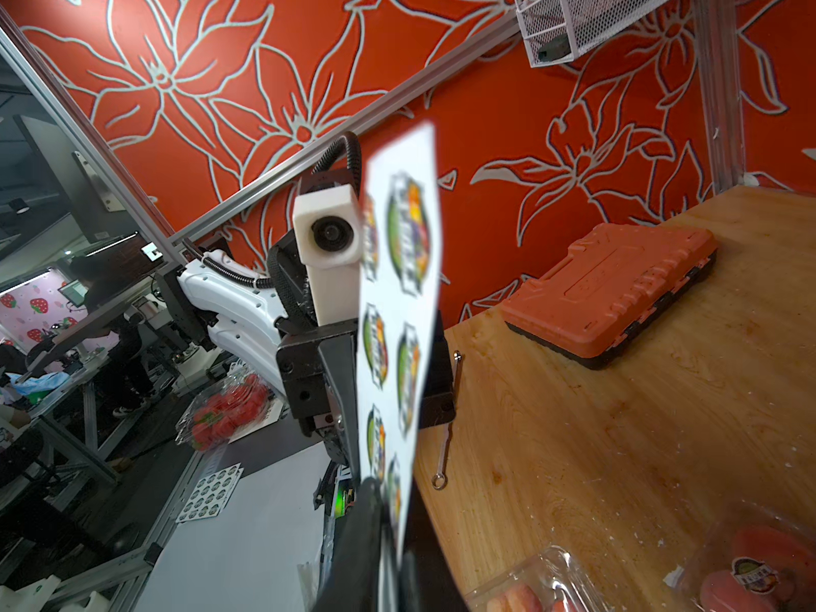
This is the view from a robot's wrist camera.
Input: Which way should I jog the tool to line it up with the small metal wrench at 438,481, left or right?
A: right
B: left
Output: A
Input: Please report the distance between the lens and the small metal wrench at 438,481.
A: 2.5 inches
B: 9.4 inches
C: 4.9 inches
D: 18.2 inches
Output: D
